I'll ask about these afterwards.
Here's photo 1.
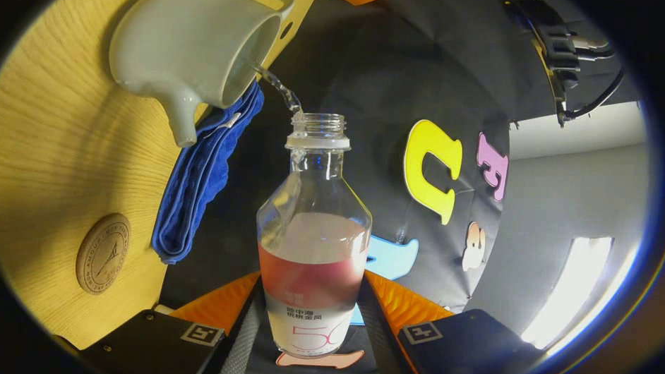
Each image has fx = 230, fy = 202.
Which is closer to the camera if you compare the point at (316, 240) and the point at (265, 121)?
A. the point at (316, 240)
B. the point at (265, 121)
A
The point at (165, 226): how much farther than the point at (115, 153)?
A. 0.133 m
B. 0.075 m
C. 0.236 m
A
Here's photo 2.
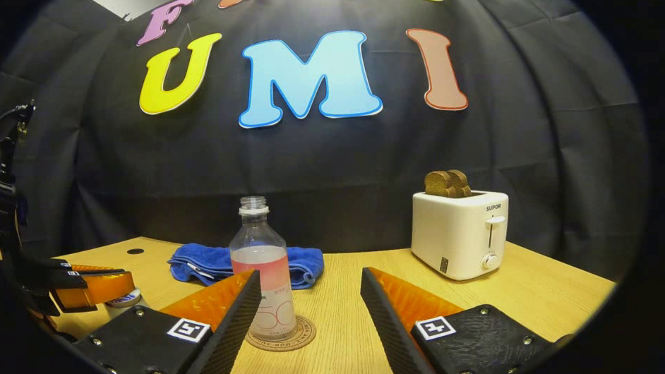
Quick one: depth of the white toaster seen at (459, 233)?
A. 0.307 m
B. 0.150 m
A
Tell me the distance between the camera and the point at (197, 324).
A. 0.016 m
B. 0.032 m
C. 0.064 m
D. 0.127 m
C
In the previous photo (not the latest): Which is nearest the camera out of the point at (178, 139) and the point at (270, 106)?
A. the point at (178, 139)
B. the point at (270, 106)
A
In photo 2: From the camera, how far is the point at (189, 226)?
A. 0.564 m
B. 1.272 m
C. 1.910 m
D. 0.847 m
A
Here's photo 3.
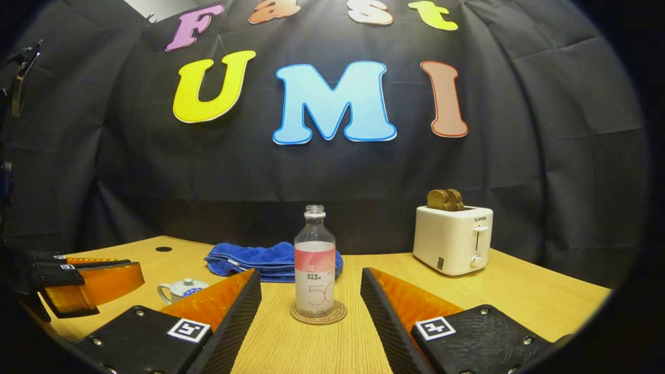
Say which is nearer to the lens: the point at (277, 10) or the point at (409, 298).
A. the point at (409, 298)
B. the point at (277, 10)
A
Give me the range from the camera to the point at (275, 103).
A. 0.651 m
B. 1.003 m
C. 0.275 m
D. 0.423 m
A
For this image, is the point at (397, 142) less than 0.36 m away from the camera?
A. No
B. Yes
A
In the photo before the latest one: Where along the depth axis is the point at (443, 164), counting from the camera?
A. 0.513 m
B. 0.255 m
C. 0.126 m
A
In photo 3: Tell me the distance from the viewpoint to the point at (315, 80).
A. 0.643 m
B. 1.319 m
A
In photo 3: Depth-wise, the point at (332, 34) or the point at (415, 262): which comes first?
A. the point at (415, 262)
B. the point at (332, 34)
A
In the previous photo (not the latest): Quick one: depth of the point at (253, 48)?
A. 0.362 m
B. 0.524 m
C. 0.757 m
B
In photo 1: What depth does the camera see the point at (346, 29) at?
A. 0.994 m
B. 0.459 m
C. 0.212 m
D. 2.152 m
B
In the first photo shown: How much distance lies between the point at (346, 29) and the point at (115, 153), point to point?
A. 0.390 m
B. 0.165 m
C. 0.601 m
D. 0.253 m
C
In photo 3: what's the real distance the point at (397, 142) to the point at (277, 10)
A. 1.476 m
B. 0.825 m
B
